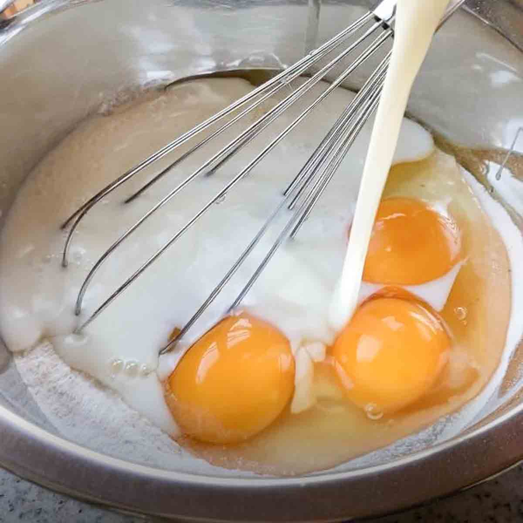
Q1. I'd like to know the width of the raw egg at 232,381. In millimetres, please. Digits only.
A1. 42

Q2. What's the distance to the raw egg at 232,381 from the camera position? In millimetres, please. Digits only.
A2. 337

